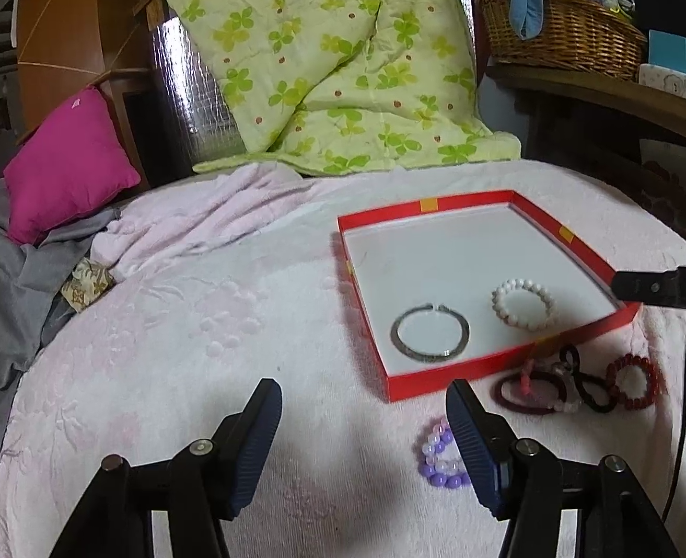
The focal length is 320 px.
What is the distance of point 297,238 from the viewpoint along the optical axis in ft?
1.513

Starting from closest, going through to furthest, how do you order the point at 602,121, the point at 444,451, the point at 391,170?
the point at 444,451, the point at 391,170, the point at 602,121

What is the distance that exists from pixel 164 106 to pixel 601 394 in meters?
1.218

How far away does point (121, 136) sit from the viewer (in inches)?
26.10

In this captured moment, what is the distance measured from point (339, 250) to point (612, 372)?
1.091 feet

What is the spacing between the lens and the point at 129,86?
66.9 cm

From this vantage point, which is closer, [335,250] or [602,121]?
[335,250]

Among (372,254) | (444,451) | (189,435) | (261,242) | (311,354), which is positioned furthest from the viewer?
(261,242)

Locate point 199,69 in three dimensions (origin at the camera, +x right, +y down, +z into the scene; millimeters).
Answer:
(-457, -664, 781)

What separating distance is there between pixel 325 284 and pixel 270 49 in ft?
2.558

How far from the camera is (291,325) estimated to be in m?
0.313

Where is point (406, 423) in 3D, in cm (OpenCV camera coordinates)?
(4.4, 10.1, 20.6)

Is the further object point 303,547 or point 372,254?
point 372,254

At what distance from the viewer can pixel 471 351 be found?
23.9cm

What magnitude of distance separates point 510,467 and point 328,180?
63.3 cm

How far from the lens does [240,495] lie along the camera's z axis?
6.5cm

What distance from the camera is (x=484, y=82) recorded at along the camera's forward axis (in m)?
0.885

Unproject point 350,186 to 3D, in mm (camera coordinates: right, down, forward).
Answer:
(14, -182, 617)

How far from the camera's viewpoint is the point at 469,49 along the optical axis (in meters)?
0.751

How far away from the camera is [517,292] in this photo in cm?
28.2

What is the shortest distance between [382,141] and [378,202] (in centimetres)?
32.4

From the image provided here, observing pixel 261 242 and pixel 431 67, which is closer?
pixel 261 242

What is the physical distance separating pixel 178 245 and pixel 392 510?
54.2cm
